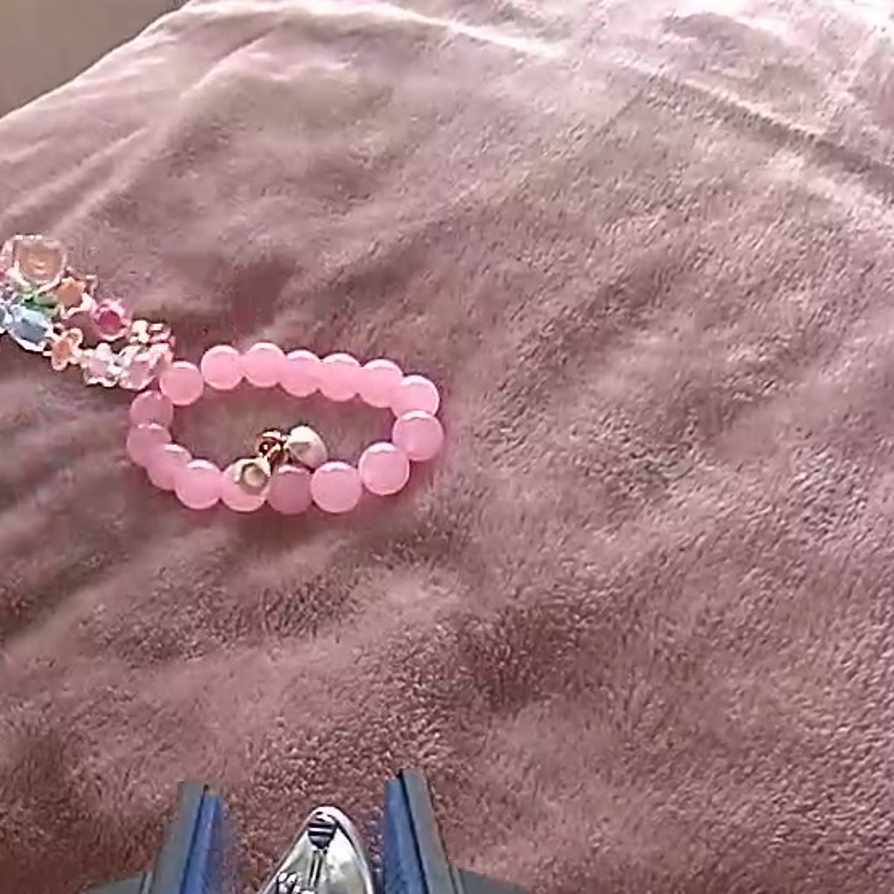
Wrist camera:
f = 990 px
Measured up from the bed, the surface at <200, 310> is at 0.0 centimeters.
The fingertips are 5.0 centimeters off the bed.
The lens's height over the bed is 17.3 centimeters.
